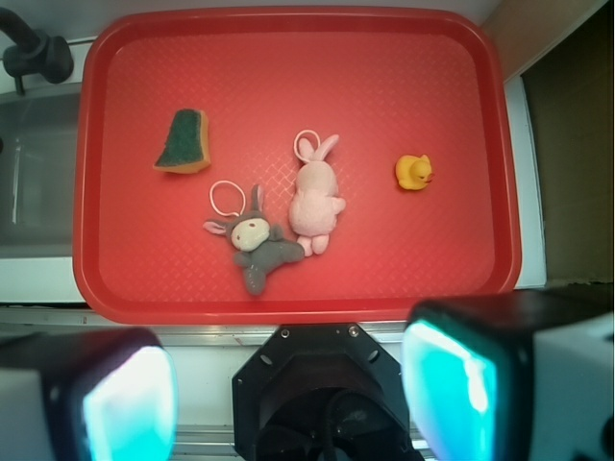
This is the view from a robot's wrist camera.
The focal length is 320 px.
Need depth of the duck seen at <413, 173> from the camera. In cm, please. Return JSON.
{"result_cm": 28.6}

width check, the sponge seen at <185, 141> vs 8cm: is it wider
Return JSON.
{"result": false}

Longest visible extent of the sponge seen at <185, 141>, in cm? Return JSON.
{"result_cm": 5.8}

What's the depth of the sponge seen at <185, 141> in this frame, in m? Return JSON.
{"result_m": 0.266}

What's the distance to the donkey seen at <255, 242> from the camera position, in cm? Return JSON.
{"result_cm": 27.1}

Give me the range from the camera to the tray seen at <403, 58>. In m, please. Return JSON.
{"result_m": 0.306}

